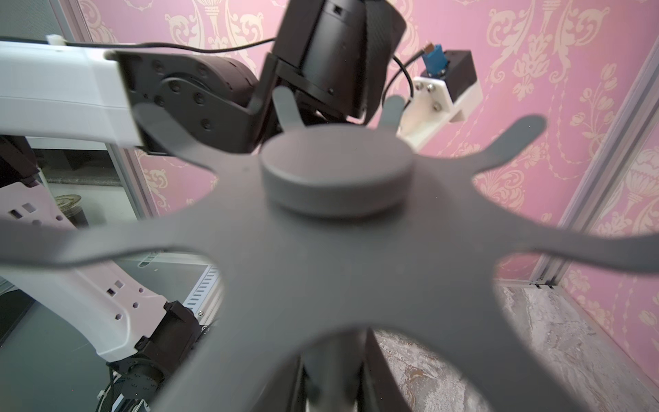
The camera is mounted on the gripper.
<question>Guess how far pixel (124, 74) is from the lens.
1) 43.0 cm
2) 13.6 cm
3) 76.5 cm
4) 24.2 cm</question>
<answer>2</answer>
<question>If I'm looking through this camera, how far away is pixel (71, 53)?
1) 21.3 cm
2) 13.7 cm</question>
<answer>2</answer>
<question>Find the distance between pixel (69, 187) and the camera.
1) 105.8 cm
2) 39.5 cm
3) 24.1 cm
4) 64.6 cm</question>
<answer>4</answer>
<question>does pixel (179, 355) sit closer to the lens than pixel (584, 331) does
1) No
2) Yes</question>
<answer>2</answer>
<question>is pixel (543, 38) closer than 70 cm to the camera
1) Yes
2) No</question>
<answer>1</answer>
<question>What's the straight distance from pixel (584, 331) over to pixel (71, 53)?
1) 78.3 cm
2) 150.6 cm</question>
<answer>1</answer>
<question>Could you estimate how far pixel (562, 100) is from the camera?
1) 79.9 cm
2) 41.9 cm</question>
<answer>2</answer>
